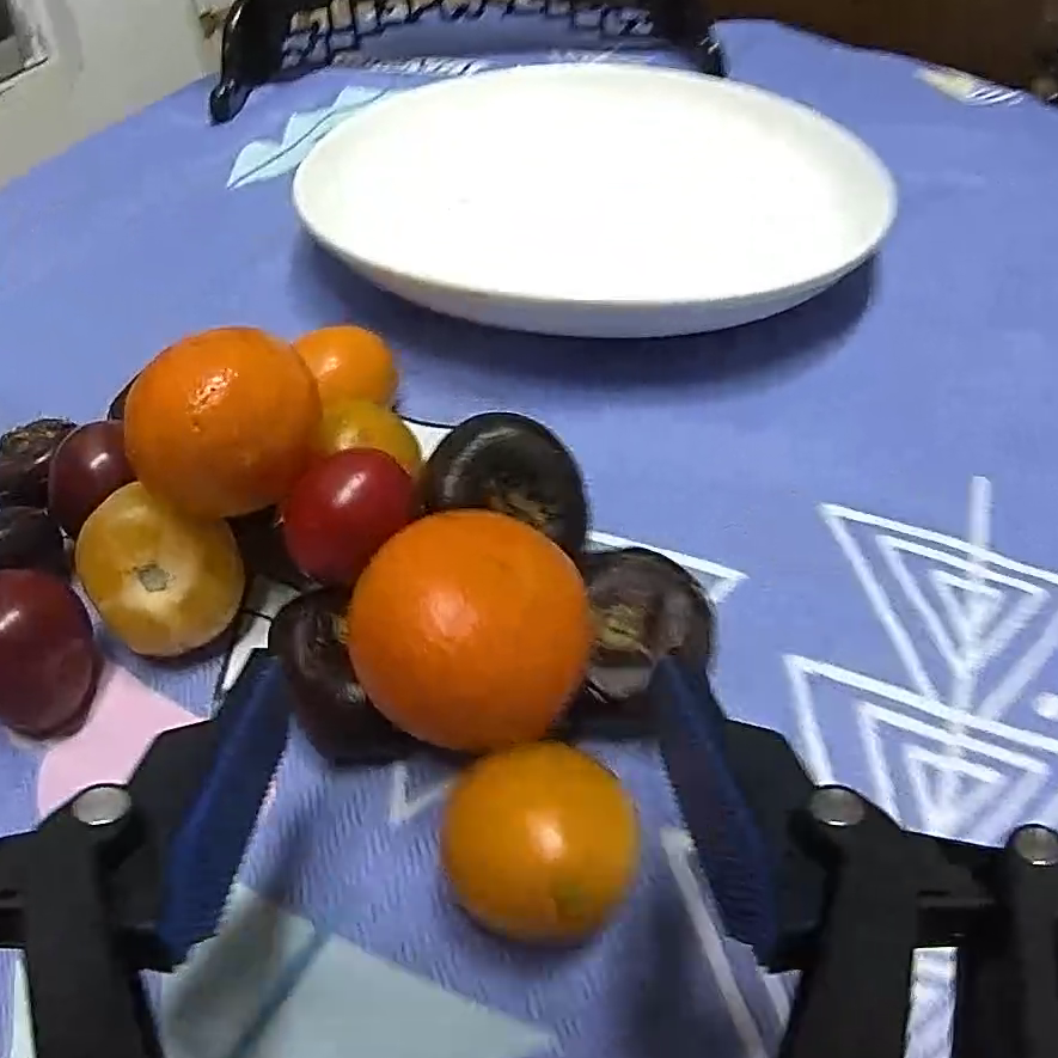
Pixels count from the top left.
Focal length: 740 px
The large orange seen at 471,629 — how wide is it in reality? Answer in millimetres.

42 mm

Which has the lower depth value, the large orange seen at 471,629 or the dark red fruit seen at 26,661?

The large orange

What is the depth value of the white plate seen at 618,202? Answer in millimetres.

310 mm

